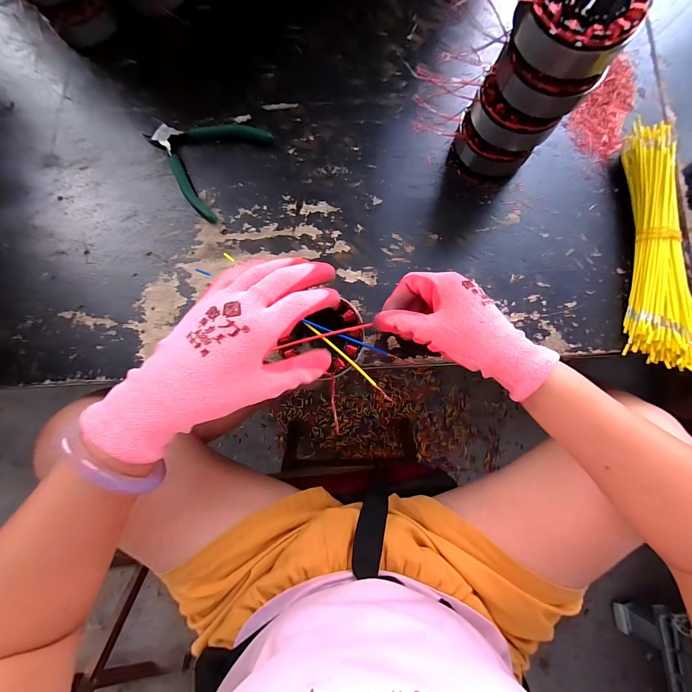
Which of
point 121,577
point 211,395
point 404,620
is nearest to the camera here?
point 211,395

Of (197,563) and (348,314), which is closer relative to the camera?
(348,314)

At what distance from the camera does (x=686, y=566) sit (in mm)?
213

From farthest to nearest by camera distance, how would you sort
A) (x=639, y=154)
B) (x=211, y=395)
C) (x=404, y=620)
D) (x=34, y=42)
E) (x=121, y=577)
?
(x=121, y=577) → (x=34, y=42) → (x=639, y=154) → (x=404, y=620) → (x=211, y=395)

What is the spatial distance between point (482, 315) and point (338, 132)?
0.984 ft

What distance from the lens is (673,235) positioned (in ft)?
1.04

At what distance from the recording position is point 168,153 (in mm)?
367

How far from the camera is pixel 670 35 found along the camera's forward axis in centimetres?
37.2

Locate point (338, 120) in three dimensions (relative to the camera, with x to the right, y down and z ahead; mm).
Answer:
(-9, -282, 376)

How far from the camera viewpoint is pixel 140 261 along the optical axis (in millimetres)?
353

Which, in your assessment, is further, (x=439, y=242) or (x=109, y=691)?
(x=109, y=691)

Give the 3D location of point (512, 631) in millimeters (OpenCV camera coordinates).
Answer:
(180, 307, 327)

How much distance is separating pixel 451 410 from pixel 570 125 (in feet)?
2.25

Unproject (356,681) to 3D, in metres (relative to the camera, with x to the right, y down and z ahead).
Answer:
(0.006, 0.186, 0.170)

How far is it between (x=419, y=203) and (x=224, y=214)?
0.23m

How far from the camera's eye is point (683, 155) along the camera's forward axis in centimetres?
35.7

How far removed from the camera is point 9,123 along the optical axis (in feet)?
1.23

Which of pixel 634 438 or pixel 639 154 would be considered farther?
pixel 639 154

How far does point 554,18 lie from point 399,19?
0.27m

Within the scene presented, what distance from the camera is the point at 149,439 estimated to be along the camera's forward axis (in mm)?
182

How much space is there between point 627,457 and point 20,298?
59.9 cm

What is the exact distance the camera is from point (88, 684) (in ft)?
2.05

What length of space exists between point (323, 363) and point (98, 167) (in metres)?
0.39
